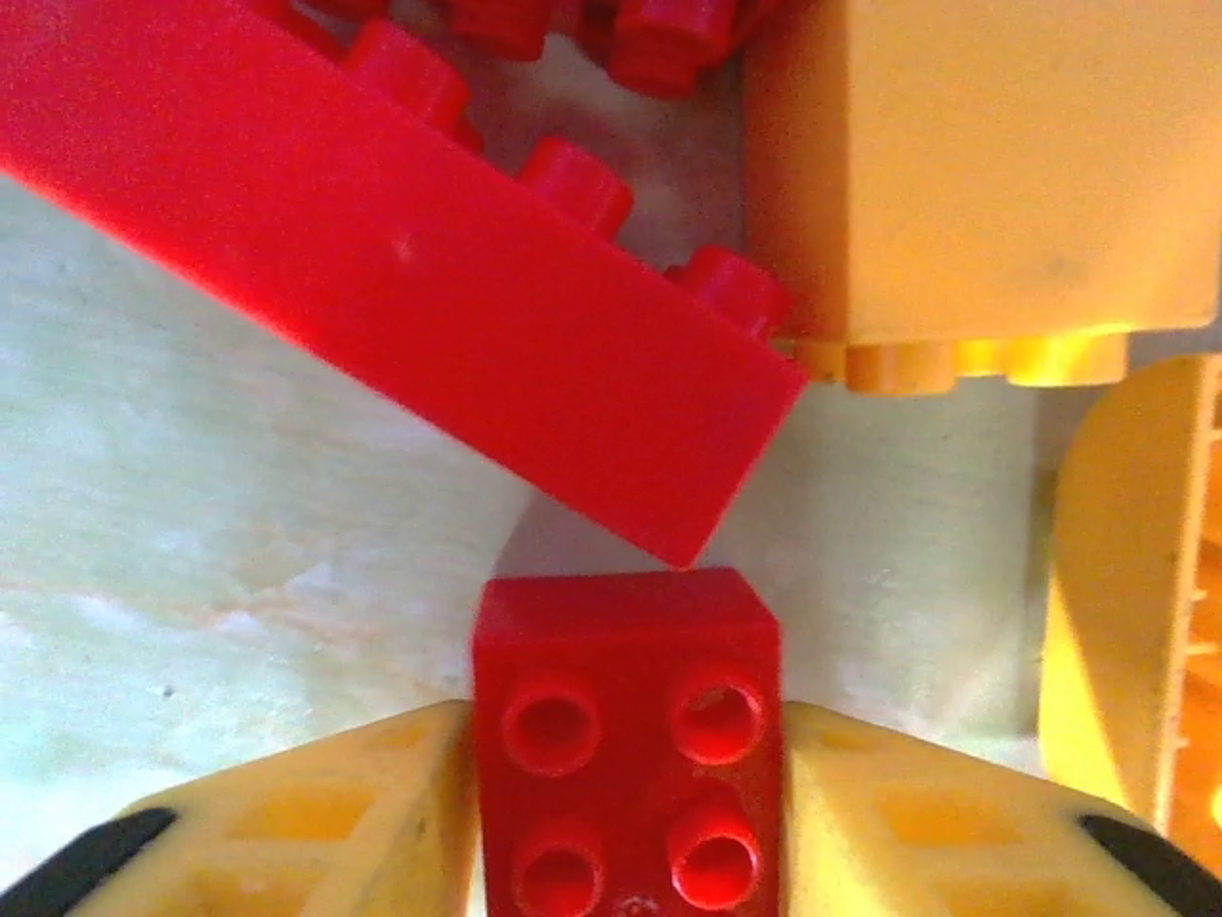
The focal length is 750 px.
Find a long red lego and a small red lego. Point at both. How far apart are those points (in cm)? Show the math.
Long red lego: at (382, 287), depth ≈ 5.6 cm
Small red lego: at (631, 801), depth ≈ 7.5 cm
Gap across the image ≈ 5.1 cm
Depth gap = 7.5 − 5.6 = 1.9 cm
Straight-line distance = √(gap across the image² + depth gap²) = √(5.1² + 1.9²) = 5.4 cm
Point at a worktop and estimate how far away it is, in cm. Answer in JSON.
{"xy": [191, 516], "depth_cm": 8.8}
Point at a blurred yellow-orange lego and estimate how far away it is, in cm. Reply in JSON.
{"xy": [993, 172], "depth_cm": 5.8}
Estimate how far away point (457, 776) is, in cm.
8.0
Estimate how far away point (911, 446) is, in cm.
9.4
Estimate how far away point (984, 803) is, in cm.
6.7
